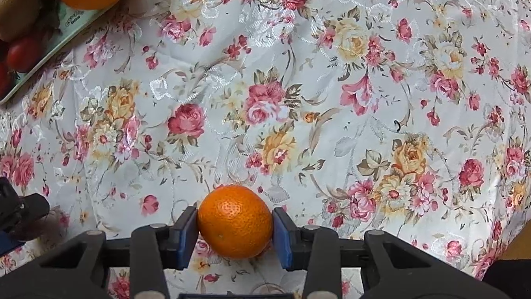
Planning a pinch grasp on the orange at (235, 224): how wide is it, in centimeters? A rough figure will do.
4 cm
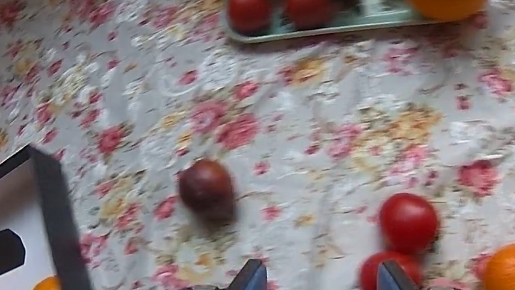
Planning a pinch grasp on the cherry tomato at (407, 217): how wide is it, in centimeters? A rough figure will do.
3 cm
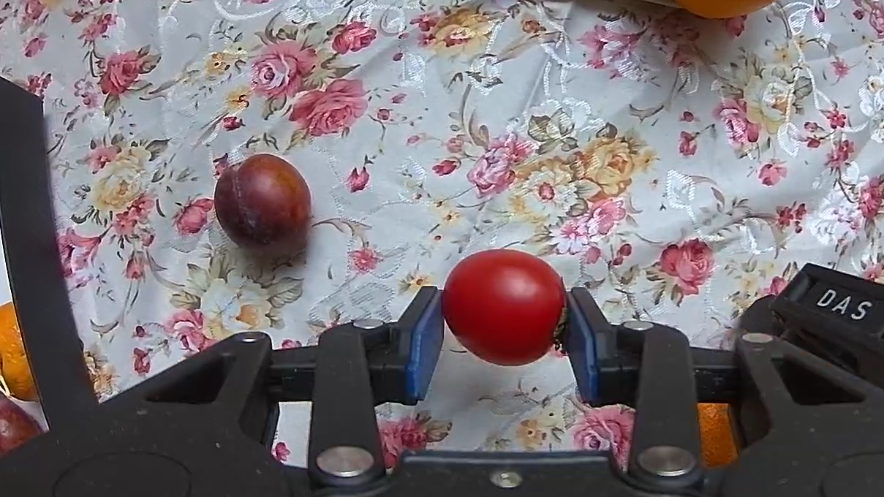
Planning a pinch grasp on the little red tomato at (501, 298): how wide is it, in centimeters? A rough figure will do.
3 cm
